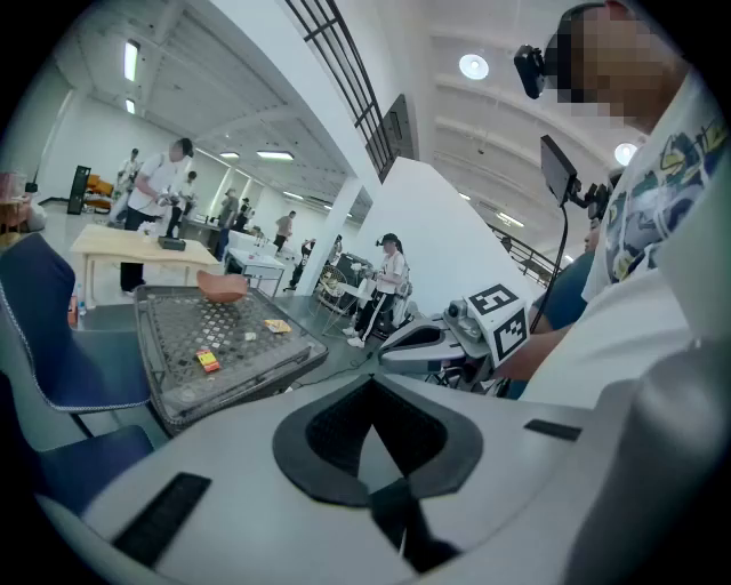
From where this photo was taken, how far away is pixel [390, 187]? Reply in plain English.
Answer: The camera is 334 cm from pixel [390, 187].
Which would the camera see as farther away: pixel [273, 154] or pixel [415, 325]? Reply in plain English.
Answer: Probably pixel [273, 154].
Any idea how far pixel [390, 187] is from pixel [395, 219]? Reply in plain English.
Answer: Roughly 78 cm in a straight line.
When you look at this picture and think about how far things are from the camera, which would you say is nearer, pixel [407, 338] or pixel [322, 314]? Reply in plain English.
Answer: The nearer one is pixel [407, 338].
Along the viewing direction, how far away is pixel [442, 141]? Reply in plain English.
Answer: Approximately 406 cm.
